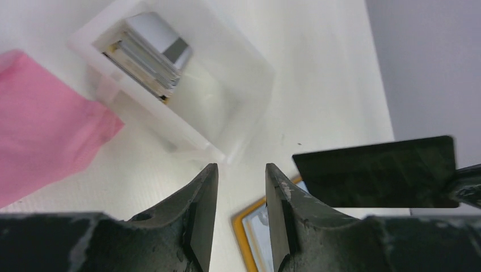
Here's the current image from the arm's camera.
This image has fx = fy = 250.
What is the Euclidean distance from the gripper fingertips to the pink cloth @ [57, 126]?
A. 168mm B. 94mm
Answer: A.
